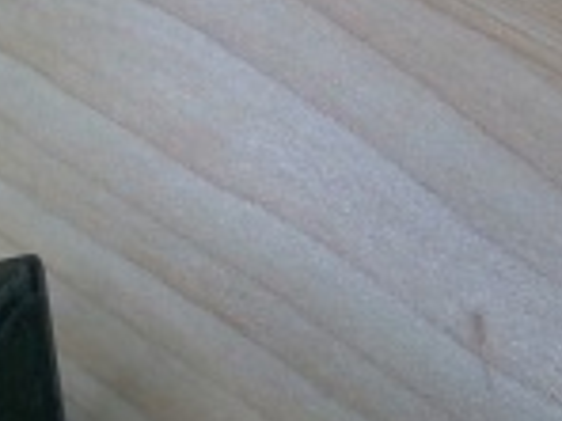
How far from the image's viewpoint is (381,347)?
0.329 feet

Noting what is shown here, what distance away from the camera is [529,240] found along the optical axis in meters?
0.105

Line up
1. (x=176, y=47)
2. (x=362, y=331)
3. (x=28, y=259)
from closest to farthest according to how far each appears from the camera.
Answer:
1. (x=28, y=259)
2. (x=362, y=331)
3. (x=176, y=47)

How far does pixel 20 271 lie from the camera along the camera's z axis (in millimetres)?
79

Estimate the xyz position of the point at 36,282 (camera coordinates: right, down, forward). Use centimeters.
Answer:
(-2.2, 0.7, 8.0)

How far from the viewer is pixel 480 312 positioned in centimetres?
10.1

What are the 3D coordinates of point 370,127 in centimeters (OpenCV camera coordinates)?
(1.3, -1.2, 11.5)

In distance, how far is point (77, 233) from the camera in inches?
4.41

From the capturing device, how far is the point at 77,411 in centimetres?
10.1

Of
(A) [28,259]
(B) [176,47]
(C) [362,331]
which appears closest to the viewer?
(A) [28,259]

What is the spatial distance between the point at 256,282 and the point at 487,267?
3.0 centimetres

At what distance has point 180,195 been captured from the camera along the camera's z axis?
11.3 centimetres

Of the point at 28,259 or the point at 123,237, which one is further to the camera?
the point at 123,237

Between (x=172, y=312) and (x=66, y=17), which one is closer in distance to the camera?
(x=172, y=312)

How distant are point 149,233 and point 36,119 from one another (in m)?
0.026

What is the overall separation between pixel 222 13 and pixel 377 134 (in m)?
0.032

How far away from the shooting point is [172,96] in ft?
0.397

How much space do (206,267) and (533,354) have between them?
0.139ft

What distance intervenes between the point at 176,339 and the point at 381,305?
2.6 cm

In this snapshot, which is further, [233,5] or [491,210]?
[233,5]

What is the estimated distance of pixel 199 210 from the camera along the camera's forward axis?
112 millimetres

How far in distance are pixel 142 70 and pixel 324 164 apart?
0.103 feet

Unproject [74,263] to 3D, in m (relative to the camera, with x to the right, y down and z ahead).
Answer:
(-0.026, 0.007, 0.110)
